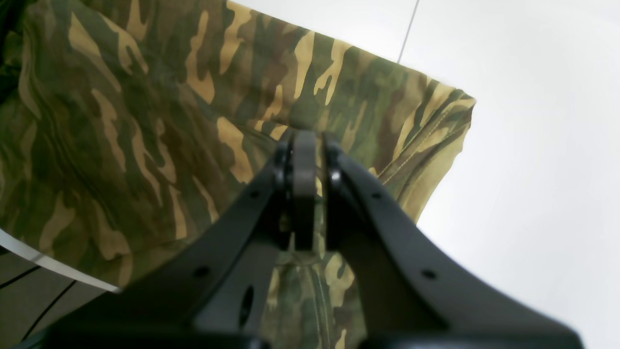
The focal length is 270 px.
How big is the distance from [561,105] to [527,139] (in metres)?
0.036

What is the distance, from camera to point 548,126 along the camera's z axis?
209 mm

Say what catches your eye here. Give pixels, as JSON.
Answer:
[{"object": "t-shirt", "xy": [144, 120]}]

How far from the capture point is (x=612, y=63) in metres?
0.202

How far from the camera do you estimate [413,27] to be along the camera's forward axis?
0.678ft

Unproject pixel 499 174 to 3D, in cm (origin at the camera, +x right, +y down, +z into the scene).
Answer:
(15.0, 0.0, 21.3)

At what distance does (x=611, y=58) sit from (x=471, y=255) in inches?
7.32

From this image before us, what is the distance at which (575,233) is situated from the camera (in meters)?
0.215

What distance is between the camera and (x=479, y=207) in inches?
8.52

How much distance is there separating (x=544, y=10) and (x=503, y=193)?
0.465 ft

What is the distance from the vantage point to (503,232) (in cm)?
21.7

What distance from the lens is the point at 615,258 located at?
0.707ft

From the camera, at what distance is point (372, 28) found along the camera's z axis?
0.683ft

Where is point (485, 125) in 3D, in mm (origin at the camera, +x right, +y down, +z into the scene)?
(138, -39, 211)

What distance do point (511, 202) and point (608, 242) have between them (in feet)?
0.292
